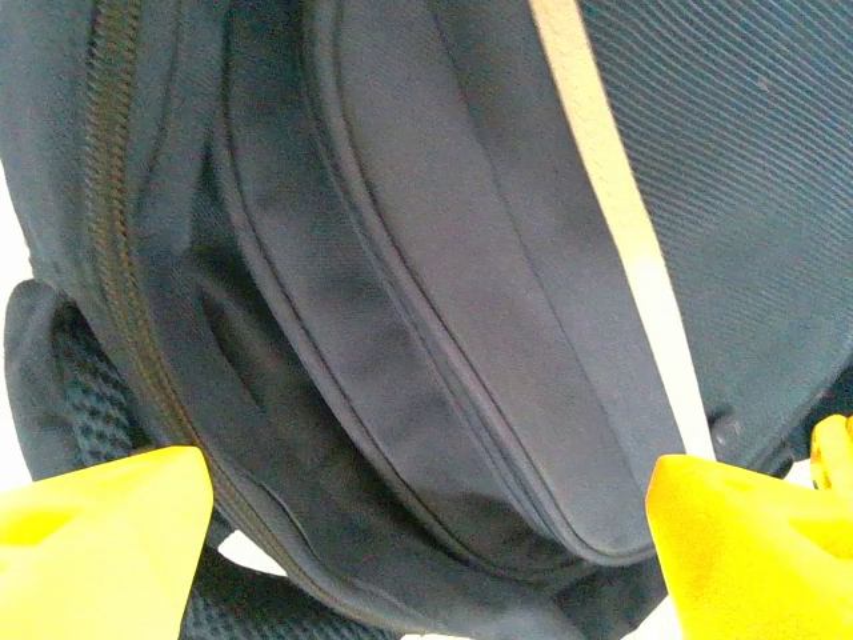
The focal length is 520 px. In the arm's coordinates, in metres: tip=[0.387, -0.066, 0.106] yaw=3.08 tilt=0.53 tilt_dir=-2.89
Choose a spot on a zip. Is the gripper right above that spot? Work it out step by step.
Zip: pixel (135, 327)
Going straight down, the gripper lands at: (330, 395)
Error right in the image ≈ -0.043 m
Error up in the image ≈ 0.028 m
Image right, in the arm's axes = (cos(yaw), sin(yaw)) = (cos(3.08), sin(3.08)) = (-0.998, 0.062)
Image up, in the arm's axes = (-sin(yaw), cos(yaw)) = (-0.062, -0.998)
Move = error right · image right + error up · image up = -0.043 · (-0.998, 0.062) + 0.028 · (-0.062, -0.998) = (0.041, -0.031) m
Target = tip + move = (0.387, -0.066) + (0.041, -0.031) = (0.428, -0.097) m
Distance to move = √(0.041² + (-0.031)²) = 0.051 m
Lined up (within 0.02 m)? 0.051 ≥ 0.02, so no
